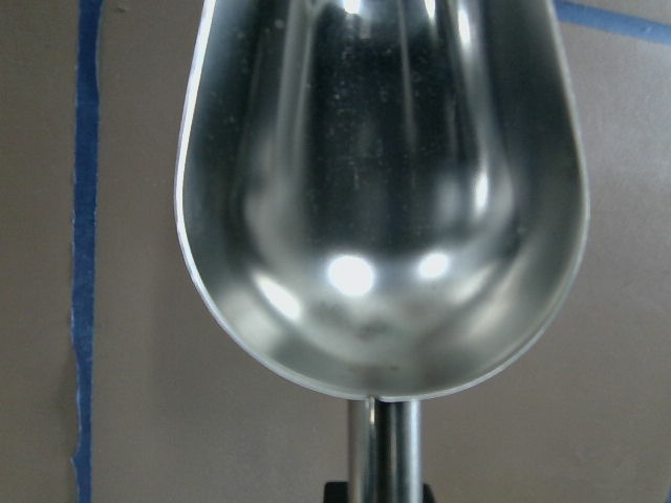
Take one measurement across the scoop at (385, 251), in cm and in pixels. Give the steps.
Real size: about 12.4 cm
Edges: (184, 251), (581, 251)
Size in pixels = 581 - 184 = 397 px
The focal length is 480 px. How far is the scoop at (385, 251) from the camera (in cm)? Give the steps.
Distance = focal length * real size / size in pixels = 480 * 12.4 / 397 = 15.0 cm
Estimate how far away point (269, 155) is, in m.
0.150
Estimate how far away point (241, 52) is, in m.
0.152
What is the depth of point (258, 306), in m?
0.136
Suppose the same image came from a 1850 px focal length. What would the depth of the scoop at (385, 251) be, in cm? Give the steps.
Distance = focal length * real size / size in pixels = 1850 * 12.4 / 397 = 57.8 cm
